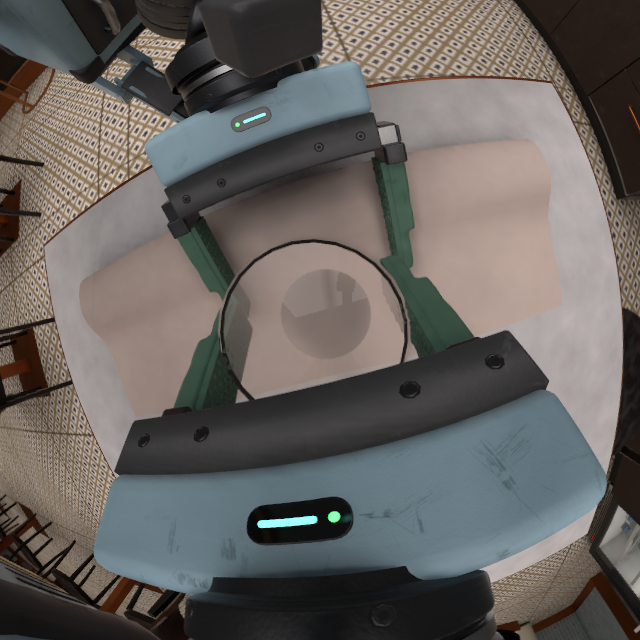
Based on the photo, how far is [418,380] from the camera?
0.060 m

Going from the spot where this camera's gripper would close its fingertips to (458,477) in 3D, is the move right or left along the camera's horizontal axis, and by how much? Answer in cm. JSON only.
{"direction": "right", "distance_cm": 2.8}

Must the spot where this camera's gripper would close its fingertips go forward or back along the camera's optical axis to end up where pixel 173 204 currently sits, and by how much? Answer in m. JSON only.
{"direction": "back", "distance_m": 0.023}

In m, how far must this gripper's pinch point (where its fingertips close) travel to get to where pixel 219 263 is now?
0.069

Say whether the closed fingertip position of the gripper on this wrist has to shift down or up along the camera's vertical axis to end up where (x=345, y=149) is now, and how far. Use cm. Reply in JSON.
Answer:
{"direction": "up", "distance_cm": 6.8}

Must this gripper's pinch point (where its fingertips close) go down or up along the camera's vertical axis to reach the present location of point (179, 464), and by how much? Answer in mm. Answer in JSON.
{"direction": "down", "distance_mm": 47}

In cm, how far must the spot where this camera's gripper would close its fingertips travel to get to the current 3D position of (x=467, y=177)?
13.9

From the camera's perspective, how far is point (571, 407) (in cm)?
20.4

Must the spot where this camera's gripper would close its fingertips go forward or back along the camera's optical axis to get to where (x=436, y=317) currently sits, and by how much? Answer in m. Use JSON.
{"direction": "back", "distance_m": 0.059}

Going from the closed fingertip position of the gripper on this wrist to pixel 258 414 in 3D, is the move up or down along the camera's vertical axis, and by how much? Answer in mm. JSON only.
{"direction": "down", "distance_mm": 35}

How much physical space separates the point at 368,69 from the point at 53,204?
1696 mm

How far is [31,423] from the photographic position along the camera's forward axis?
124.7 centimetres

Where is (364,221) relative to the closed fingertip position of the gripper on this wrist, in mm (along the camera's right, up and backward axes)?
(35, 53, -34)

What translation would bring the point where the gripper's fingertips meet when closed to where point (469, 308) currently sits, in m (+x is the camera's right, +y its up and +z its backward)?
(0.119, -0.004, -0.051)

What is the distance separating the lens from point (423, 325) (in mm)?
93

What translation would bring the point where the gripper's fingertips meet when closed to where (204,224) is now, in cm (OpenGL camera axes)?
(-6.8, 4.7, -1.5)

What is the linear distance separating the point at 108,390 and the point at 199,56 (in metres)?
0.302

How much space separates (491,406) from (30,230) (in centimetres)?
210.6

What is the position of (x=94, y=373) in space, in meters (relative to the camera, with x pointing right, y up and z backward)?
(-0.242, -0.058, -0.243)

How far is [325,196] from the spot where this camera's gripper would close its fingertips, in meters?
0.076
